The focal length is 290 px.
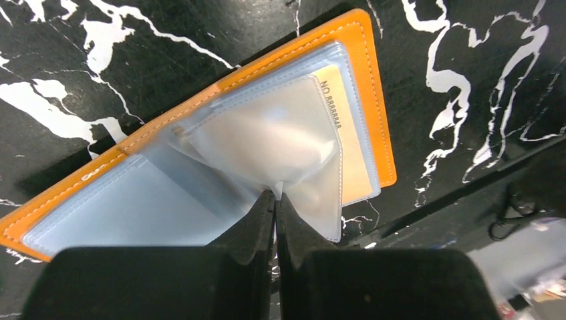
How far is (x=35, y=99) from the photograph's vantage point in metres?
0.09

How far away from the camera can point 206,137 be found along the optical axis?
0.11 meters

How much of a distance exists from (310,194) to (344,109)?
4.8cm

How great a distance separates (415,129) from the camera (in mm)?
157

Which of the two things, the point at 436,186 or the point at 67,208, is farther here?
the point at 436,186

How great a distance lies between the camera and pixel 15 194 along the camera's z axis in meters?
0.11

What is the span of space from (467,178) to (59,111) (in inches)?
9.50

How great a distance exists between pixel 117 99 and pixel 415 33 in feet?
0.38

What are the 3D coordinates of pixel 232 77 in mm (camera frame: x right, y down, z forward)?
(-18, -30, 104)

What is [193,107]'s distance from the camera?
0.346 ft

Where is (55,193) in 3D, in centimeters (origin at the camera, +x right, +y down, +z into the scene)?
(-8.2, 1.2, 10.2)

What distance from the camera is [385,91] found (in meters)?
0.13

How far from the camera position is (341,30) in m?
0.10

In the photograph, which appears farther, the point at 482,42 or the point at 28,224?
the point at 482,42

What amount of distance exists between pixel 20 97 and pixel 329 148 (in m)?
0.11

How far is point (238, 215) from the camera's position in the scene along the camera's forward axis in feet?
0.46

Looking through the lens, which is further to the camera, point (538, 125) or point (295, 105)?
point (538, 125)

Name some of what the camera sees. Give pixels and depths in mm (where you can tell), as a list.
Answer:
- clear pocket leaf (267,136)
- gold credit card (353,156): 139 mm
